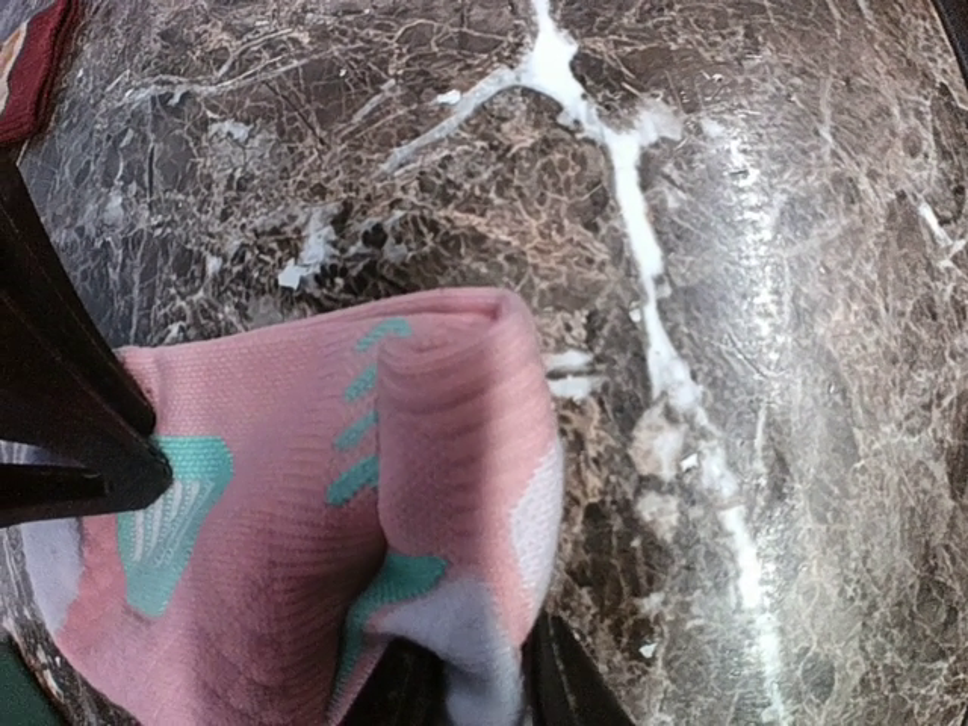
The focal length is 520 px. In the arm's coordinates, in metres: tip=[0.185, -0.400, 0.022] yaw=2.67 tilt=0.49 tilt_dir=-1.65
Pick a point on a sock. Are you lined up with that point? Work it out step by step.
Sock: pixel (327, 439)
Going straight down, the gripper lands at: (483, 639)
Error right in the image ≈ -0.031 m
Error up in the image ≈ 0.040 m
Image right, in the arm's axes = (cos(yaw), sin(yaw)) = (cos(2.67), sin(2.67)) = (-0.891, 0.454)
Image up, in the arm's axes = (-sin(yaw), cos(yaw)) = (-0.454, -0.891)
Move = error right × image right + error up × image up = -0.031 × (-0.891, 0.454) + 0.040 × (-0.454, -0.891) = (0.009, -0.050) m
Target = tip + move = (0.185, -0.400) + (0.009, -0.050) = (0.194, -0.450) m
Distance to move = √(0.009² + (-0.050)²) = 0.051 m
Lined up (within 0.02 m)? 0.051 ≥ 0.02, so no
